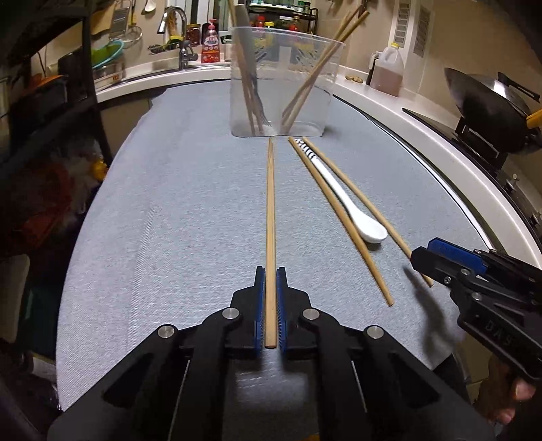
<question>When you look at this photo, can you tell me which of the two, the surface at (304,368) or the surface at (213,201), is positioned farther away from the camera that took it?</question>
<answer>the surface at (213,201)</answer>
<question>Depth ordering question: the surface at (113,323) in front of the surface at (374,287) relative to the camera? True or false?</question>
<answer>true</answer>
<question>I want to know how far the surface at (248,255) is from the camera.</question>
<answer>14.2cm</answer>
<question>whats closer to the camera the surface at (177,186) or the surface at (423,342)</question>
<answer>the surface at (423,342)</answer>
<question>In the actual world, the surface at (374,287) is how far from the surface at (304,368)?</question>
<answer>7.5cm</answer>
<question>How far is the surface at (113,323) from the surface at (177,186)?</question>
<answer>13.6cm</answer>
